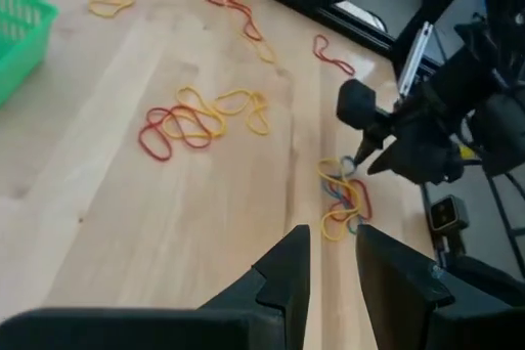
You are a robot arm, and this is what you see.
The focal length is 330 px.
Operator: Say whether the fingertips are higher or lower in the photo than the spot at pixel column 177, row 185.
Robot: In the photo, the fingertips appear lower than the spot at pixel column 177, row 185.
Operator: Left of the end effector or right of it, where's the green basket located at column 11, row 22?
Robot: Should be left.
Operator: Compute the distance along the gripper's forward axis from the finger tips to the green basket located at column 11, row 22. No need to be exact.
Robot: 26 centimeters from the fingertips.
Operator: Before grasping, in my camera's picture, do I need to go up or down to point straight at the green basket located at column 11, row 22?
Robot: Direction: up.
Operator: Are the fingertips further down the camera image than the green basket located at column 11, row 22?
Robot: Yes.
